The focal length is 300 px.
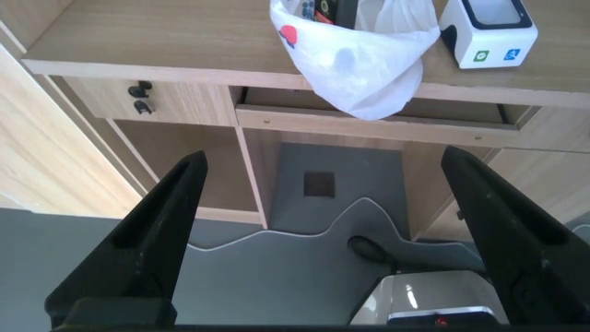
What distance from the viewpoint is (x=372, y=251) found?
1038 millimetres

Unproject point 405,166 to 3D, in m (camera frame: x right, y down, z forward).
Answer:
(0.431, -0.019, 1.171)

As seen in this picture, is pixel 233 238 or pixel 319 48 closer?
pixel 319 48

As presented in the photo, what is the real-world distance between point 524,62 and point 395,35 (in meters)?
0.236

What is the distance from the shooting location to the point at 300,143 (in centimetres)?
128.9

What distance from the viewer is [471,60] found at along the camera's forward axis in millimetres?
452

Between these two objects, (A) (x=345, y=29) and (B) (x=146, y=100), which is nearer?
(A) (x=345, y=29)

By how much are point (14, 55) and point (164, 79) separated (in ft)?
0.801

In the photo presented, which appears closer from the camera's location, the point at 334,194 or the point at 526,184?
the point at 526,184

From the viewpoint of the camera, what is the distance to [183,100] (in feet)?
1.824

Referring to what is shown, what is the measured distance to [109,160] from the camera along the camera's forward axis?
2.399ft

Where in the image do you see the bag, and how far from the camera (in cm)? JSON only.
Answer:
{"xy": [359, 55], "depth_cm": 38.6}

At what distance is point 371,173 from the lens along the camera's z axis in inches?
47.42

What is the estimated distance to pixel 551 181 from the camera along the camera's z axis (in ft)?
2.152

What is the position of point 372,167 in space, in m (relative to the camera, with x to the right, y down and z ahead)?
(0.320, -0.016, 1.221)

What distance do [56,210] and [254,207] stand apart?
0.661 meters

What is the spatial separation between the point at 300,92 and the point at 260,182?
0.356 metres

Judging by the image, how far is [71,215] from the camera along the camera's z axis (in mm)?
1141
